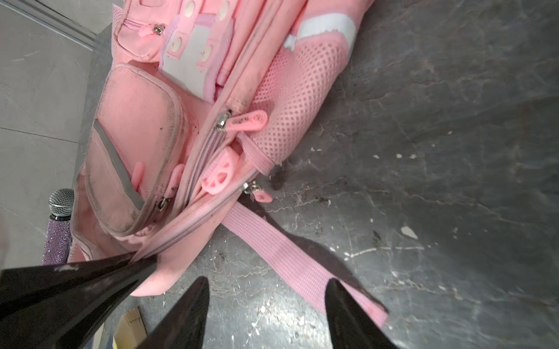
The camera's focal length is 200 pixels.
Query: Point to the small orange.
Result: not in the image
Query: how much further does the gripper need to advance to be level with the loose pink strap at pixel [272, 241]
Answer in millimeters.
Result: 69 mm
